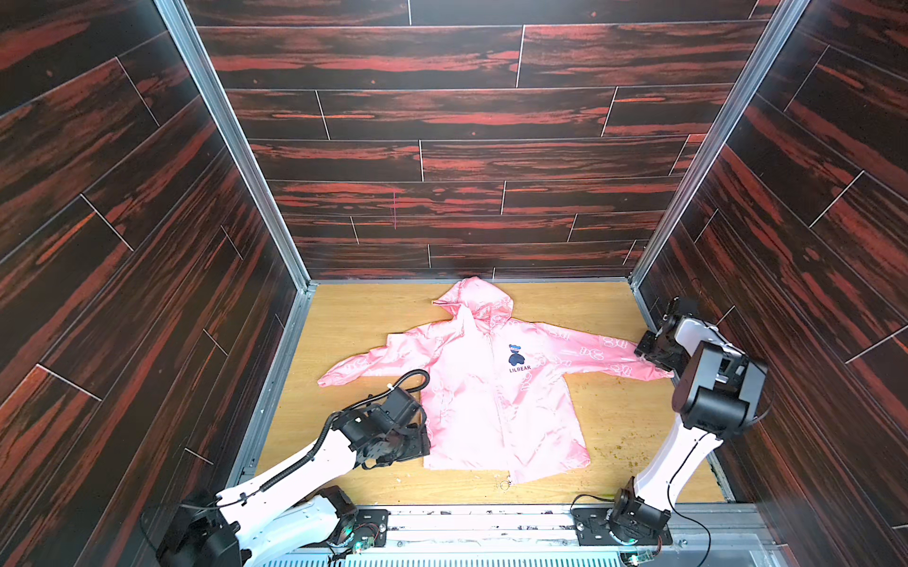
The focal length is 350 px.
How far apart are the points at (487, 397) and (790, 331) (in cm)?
65.7
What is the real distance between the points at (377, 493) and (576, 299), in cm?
84.0
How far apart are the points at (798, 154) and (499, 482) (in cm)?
91.0
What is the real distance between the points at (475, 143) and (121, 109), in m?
0.679
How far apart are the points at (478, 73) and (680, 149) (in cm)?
56.3
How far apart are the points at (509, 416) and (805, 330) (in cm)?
62.1
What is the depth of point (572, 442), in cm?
86.6
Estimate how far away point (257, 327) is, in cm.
98.3
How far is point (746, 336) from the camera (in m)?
0.785
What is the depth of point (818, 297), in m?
0.630
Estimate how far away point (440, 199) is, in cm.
99.2
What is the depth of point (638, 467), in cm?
84.2
